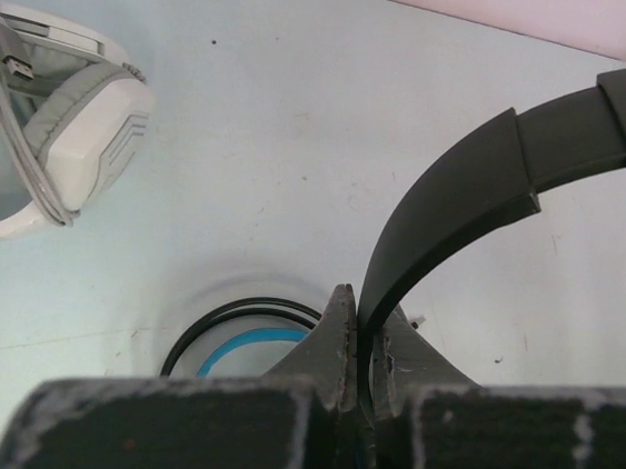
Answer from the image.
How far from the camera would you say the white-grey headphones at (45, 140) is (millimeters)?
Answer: 346 mm.
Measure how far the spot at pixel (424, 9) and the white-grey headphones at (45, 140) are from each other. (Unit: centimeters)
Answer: 48.2 cm.
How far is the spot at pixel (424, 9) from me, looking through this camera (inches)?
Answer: 24.2 in.
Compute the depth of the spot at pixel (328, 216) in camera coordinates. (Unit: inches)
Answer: 19.6 in.
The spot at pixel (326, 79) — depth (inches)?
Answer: 21.2 in.
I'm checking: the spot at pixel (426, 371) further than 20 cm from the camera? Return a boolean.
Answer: False
